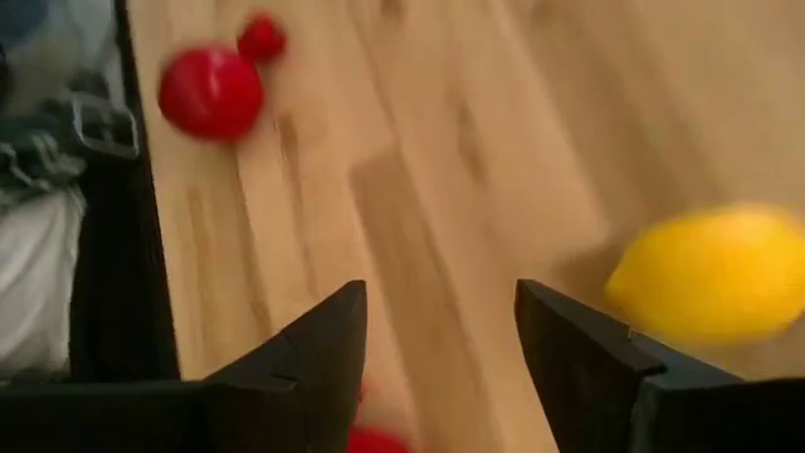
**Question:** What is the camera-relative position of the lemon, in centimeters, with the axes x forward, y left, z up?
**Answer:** (15.0, -11.0, -2.2)

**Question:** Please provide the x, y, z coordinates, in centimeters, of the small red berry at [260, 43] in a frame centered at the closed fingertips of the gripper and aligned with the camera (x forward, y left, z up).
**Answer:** (18.2, 11.6, 15.1)

